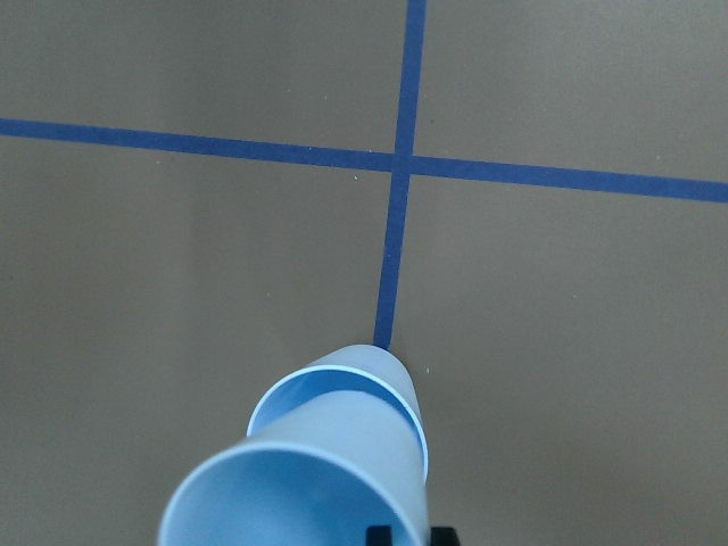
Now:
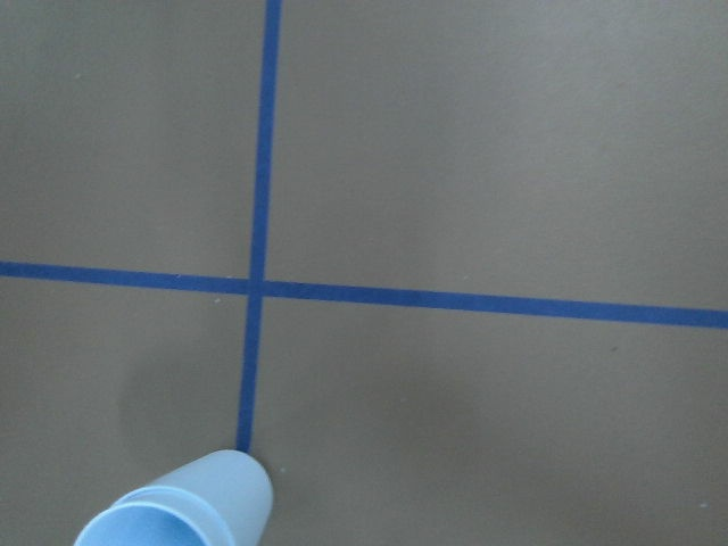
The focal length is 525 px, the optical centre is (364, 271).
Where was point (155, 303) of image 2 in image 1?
[283, 181]
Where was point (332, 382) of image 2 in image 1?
[489, 274]
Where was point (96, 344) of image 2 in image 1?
[214, 227]
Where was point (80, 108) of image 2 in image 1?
out of view
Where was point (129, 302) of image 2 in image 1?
[253, 179]
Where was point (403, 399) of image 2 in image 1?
[571, 294]
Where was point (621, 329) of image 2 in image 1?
out of view
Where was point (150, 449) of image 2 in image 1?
[275, 345]
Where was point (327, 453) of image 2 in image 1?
[478, 352]
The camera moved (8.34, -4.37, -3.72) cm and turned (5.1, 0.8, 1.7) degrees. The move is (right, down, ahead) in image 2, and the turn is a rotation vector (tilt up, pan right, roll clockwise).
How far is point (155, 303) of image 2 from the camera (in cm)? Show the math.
Same point in image 1: (283, 181)
Lens distortion: small
With the camera's turn undone = (283, 181) rotated by (-5.1, -0.8, -1.7) degrees = (274, 231)
Parallax in x = 274 − 155 = 119 px
Pixels from centre = 274 − 364 = -90 px
Depth = (focal length × move right − pixels from centre × move ahead) / parallax = (525 × 8.34 − (-90) × (-3.72)) / 119 = (4378.5 − 334.8) / 119 = 4043.7 / 119 = 34.0 cm
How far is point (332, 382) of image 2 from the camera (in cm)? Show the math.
Same point in image 1: (489, 274)
Lens distortion: small
With the camera's turn undone = (489, 274) rotated by (-5.1, -0.8, -1.7) degrees = (483, 317)
Parallax in x = 483 − 332 = 151 px
Pixels from centre = 483 − 364 = 119 px
Depth = (focal length × move right − pixels from centre × move ahead) / parallax = (525 × 8.34 − 119 × (-3.72)) / 151 = (4378.5 − (-442.68)) / 151 = 4821.18 / 151 = 31.9 cm
